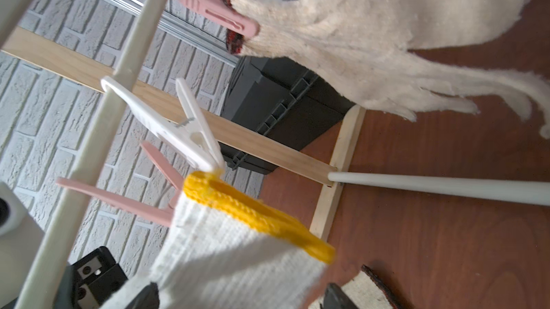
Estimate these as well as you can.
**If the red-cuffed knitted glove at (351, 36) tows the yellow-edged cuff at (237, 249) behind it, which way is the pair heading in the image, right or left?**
right

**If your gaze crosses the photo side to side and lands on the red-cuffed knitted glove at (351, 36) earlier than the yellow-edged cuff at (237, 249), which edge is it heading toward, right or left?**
left

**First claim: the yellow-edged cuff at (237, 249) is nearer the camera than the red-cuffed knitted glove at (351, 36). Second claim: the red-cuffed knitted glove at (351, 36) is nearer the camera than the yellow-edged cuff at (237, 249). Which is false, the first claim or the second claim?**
the second claim

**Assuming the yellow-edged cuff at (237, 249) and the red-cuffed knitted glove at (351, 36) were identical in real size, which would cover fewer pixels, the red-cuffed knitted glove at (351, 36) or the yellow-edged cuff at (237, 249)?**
the red-cuffed knitted glove

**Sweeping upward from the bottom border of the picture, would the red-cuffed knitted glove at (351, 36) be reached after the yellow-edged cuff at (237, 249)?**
yes

